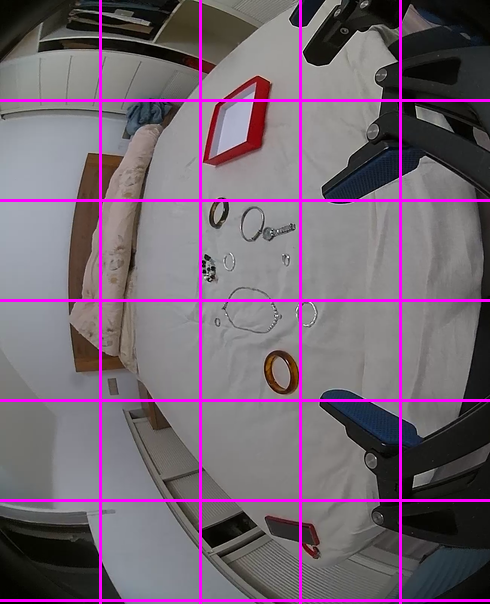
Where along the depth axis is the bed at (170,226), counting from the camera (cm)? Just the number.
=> 82.4
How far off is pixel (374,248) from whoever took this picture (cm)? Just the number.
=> 25.4
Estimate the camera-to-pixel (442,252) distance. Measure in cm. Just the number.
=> 18.7
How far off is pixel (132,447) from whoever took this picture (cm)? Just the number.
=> 126.8
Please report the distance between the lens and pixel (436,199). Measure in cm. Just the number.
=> 18.4
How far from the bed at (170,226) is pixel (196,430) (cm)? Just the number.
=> 75.6
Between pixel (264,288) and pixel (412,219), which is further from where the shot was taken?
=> pixel (264,288)
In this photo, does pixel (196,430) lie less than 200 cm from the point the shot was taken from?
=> Yes.
